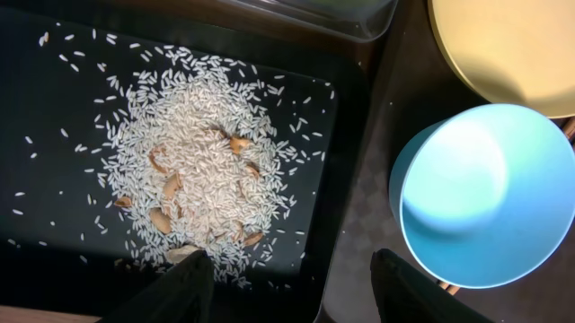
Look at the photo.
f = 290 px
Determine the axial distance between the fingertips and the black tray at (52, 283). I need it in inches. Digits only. 2.7
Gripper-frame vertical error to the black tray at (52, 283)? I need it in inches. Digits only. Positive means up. -3.5
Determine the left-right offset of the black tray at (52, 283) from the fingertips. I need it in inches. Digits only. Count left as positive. 6.4
